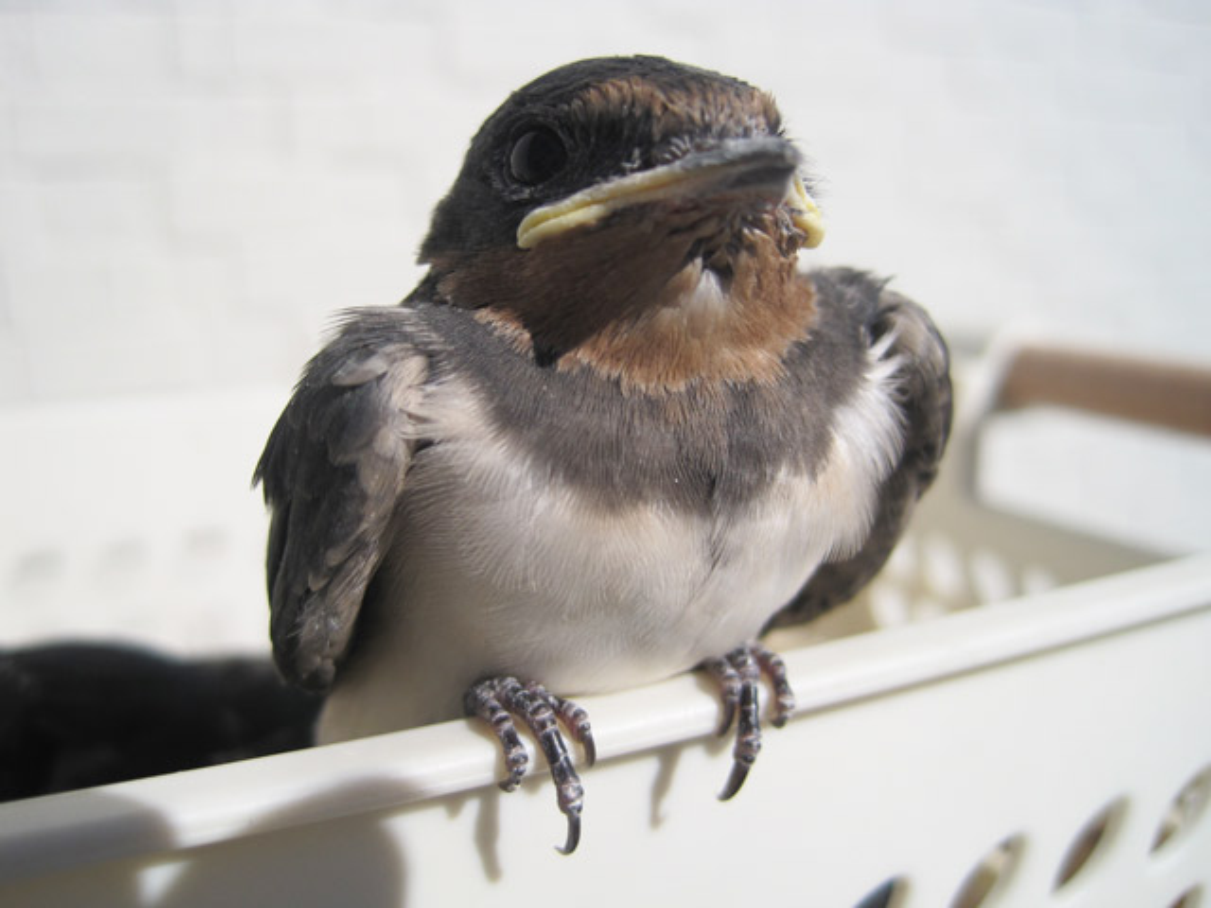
Give me the depth of the point at (859, 733). Measure in cm.
11.8 cm

What's the depth of the barn swallow fledgling at (596, 426) in this frame, in cm?
11.4 cm

From where this photo was taken, how far away is the point at (421, 468), in cm?
11.9 cm

Give me the direct distance from the point at (859, 733) to the barn swallow fledgling at (596, 426). Measure in cm.
3.7 cm

The point at (589, 260) from the point at (421, 468), distance, in cm?
2.5 cm

Give the depth of the point at (642, 636) relative to the camera. Measure in cm.
12.4 cm

In this photo, does the point at (589, 260) lie less than 30 cm from the point the shot was taken from?
Yes

